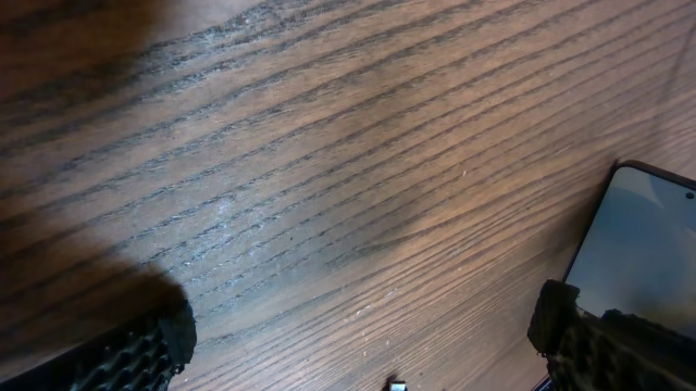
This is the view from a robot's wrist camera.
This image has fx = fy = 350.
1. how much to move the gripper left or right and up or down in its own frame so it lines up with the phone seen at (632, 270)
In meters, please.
Right: 0.176m and down: 0.065m.
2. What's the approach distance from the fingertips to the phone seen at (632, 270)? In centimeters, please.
10.4cm.
